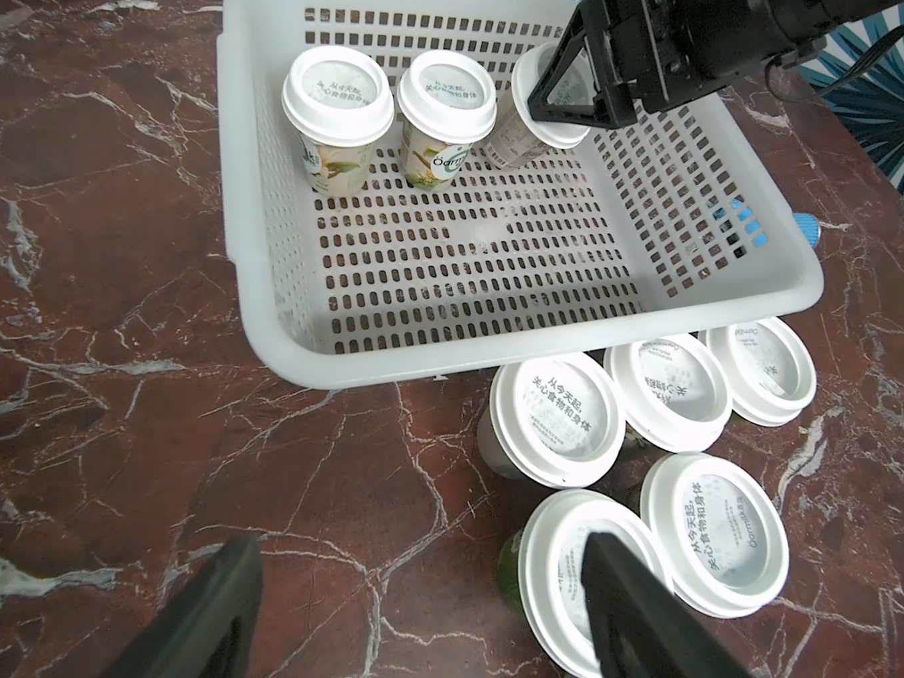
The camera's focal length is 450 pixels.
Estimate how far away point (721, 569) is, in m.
0.23
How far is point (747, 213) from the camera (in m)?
0.32
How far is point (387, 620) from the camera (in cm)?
24.2
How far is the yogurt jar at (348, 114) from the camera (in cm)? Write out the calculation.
Actual span ≈ 6.4 cm
Opposite edges: (298, 132), (393, 100)
Span in pixels = sqrt((393 - 298)^2 + (132 - 100)^2) = 100 px
Depth = focal length * actual span / span in pixels = 450 * 6.4 / 100 = 28.8 cm
